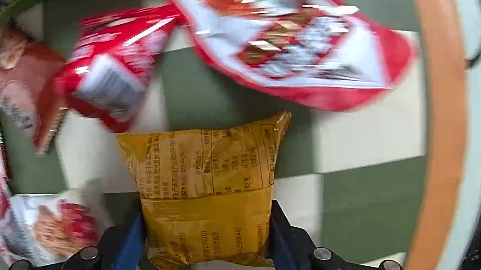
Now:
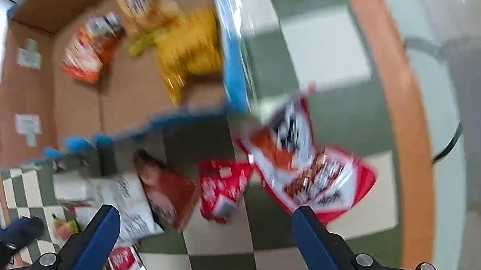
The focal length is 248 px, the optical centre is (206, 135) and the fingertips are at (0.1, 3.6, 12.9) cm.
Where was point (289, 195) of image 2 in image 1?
[249, 65]
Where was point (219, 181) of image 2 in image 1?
[104, 35]
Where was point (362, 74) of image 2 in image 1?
out of view
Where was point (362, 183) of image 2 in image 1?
[393, 57]
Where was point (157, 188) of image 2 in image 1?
[16, 74]
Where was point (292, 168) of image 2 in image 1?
[256, 15]
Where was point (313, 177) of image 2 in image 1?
[297, 36]
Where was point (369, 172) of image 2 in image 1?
[402, 41]
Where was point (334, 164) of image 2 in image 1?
[338, 20]
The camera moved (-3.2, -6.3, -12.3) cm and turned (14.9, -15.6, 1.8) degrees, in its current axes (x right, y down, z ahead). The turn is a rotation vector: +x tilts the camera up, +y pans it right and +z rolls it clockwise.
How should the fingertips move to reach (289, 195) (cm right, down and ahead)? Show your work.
In image 1: (249, 65)
Lens distortion: small
With the camera's turn undone = (249, 65) rotated by (-14.9, 15.6, -1.8) degrees = (319, 126)
Parallax in y = 126 - 195 = -69 px
Pixels from centre = 126 - 135 = -9 px
Depth = (focal length * move down - pixels from centre * move ahead) / parallax = (248 * (-6.3) - (-9) * (-12.3)) / (-69) = (-1562.4 - 110.7) / (-69) = -1673.1 / (-69) = 24.2 cm
Right of the camera ~ 8.6 cm
Down from the camera ~ 6.2 cm
From the fingertips = (right, down, depth) - fingertips = (8.6, 6.2, 24.2) - (0.1, 3.6, 12.9) = (8.5, 2.6, 11.3) cm
Between the fingers? no
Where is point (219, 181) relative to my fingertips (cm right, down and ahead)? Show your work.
In image 1: (104, 35)
Lens distortion: large, but it mostly cancels out here
With the camera's turn undone = (104, 35) rotated by (-14.9, 15.6, -1.8) degrees = (179, 110)
Parallax in y = 110 - 181 = -71 px
Pixels from centre = 110 - 135 = -25 px
Depth = (focal length * move down - pixels from centre * move ahead) / parallax = (248 * (-6.3) - (-25) * (-12.3)) / (-71) = (-1562.4 - 307.5) / (-71) = -1869.9 / (-71) = 26.3 cm
Right of the camera = (x - centre x) * depth / focal length = (219 - 206) * 26.3 / 248 = 1.4 cm
Down from the camera = (y - centre y) * depth / focal length = (181 - 135) * 26.3 / 248 = 4.9 cm
From the fingertips = (right, down, depth) - fingertips = (1.4, 4.9, 26.3) - (0.1, 3.6, 12.9) = (1.3, 1.3, 13.4) cm
Between the fingers? no
